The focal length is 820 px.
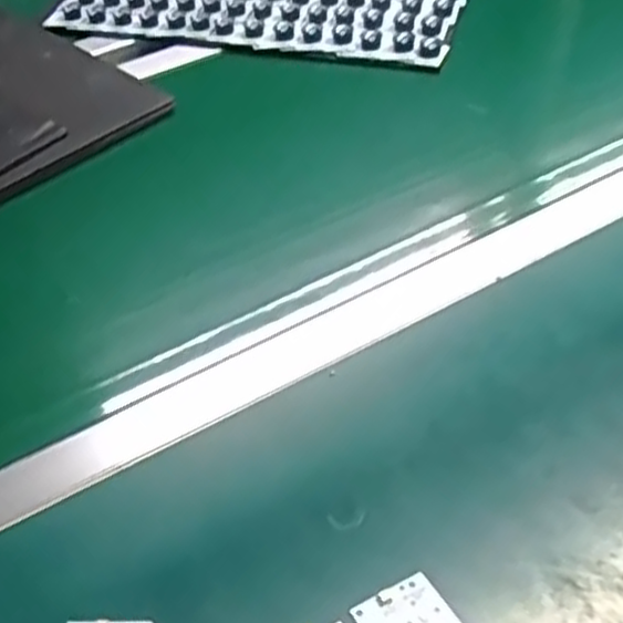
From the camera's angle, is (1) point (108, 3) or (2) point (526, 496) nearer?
(2) point (526, 496)

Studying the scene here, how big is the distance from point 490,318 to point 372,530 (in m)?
0.191

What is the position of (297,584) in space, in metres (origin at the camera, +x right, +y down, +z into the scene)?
(-0.009, 0.152, 0.451)

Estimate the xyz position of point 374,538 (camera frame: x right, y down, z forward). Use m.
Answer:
(0.035, 0.129, 0.469)

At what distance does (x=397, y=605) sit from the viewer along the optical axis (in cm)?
44.0

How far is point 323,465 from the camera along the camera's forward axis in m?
0.495

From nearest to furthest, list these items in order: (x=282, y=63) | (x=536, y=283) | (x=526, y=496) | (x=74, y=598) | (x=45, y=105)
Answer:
(x=74, y=598) → (x=526, y=496) → (x=536, y=283) → (x=45, y=105) → (x=282, y=63)

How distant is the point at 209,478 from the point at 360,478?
0.090 m

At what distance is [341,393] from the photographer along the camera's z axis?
1.746 feet

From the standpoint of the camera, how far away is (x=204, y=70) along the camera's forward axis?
85.9 cm

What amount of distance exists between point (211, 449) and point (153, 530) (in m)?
0.064

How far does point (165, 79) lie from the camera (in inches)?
33.37

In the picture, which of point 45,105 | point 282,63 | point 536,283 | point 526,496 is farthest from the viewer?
point 282,63

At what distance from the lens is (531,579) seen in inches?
18.01

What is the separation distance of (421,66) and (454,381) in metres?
0.416

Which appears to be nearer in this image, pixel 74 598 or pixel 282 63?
pixel 74 598

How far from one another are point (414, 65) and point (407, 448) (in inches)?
18.88

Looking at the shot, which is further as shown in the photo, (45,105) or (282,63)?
(282,63)

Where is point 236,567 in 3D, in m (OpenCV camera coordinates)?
(-0.043, 0.144, 0.454)

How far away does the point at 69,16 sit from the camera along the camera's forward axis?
92.0 centimetres

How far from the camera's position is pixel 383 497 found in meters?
0.483

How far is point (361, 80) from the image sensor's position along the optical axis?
85.8 cm

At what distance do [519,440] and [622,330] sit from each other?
126 mm
